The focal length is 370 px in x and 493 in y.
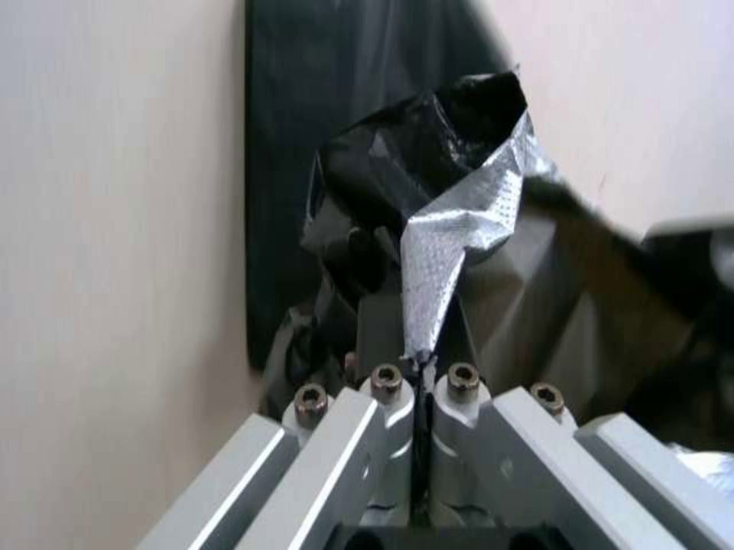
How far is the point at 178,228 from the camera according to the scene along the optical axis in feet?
1.21

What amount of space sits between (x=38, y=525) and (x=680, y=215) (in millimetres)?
1059

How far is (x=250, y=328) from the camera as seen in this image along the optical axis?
38.4 cm

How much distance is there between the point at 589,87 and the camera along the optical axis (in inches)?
20.50

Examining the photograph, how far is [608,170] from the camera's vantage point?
590 millimetres

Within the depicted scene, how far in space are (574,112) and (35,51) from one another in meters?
0.61

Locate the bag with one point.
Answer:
(443,244)

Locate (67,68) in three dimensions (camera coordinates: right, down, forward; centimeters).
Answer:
(-24.5, -12.7, 29.9)

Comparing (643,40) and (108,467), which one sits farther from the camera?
(643,40)

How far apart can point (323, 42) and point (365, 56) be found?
0.141 ft

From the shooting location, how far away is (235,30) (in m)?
0.33

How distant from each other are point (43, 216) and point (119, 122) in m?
0.09

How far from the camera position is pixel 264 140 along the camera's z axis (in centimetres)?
33.9

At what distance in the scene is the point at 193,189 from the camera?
14.25 inches

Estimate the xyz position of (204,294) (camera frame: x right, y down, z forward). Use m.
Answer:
(-0.176, 0.016, 0.398)

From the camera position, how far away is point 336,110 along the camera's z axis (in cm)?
34.9

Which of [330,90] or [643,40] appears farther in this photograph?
[643,40]
